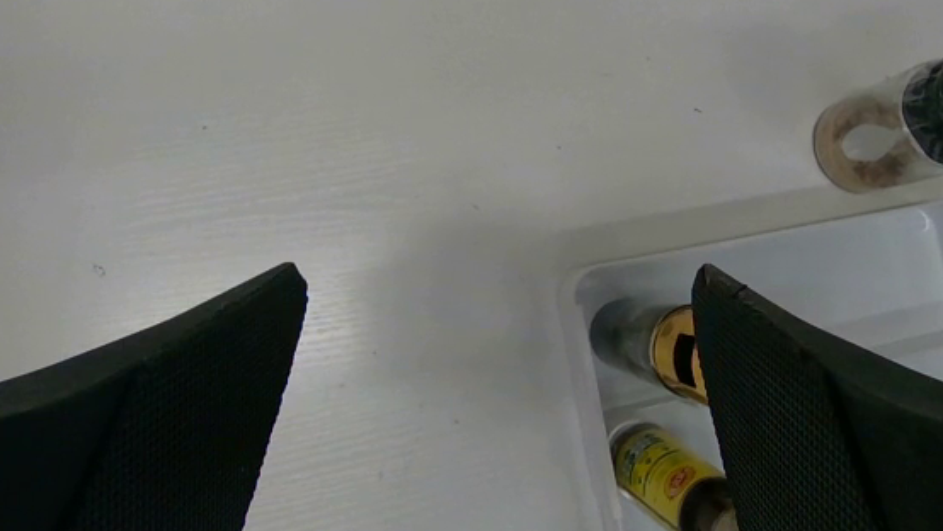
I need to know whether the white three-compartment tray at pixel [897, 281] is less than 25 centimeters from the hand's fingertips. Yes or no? no
